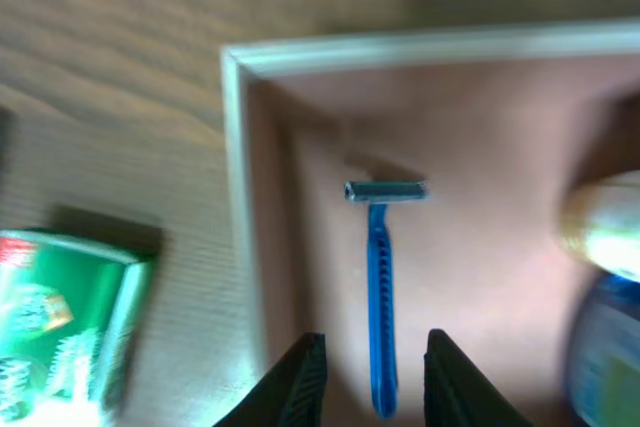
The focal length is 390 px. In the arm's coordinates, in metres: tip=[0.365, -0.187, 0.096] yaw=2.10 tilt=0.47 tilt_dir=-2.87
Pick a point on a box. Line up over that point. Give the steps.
Box: pixel (66, 282)
Spot straight below the gripper: (337, 279)
Error right in the image ≈ -0.112 m
Error up in the image ≈ 0.004 m
Image right, in the arm's axes = (cos(yaw), sin(yaw)) = (cos(2.10), sin(2.10)) = (-0.505, 0.863)
Image up, in the arm's axes = (-sin(yaw), cos(yaw)) = (-0.863, -0.505)
Move = error right · image right + error up · image up = -0.112 · (-0.505, 0.863) + 0.004 · (-0.863, -0.505) = (0.053, -0.099) m
Target = tip + move = (0.365, -0.187) + (0.053, -0.099) = (0.418, -0.286) m
Distance to move = √(0.053² + (-0.099)²) = 0.112 m
Already lined up (within 0.02 m)? 0.112 ≥ 0.02, so no
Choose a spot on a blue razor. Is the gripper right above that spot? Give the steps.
Blue razor: pixel (375, 193)
Spot straight below the gripper: (337, 279)
Error right in the image ≈ 0.018 m
Error up in the image ≈ 0.043 m
Image right, in the arm's axes = (cos(yaw), sin(yaw)) = (cos(2.10), sin(2.10)) = (-0.505, 0.863)
Image up, in the arm's axes = (-sin(yaw), cos(yaw)) = (-0.863, -0.505)
Move = error right · image right + error up · image up = 0.018 · (-0.505, 0.863) + 0.043 · (-0.863, -0.505) = (-0.046, -0.006) m
Target = tip + move = (0.365, -0.187) + (-0.046, -0.006) = (0.319, -0.193) m
Distance to move = √((-0.046)² + (-0.006)²) = 0.046 m
Lined up (within 0.02 m)? 0.046 ≥ 0.02, so no
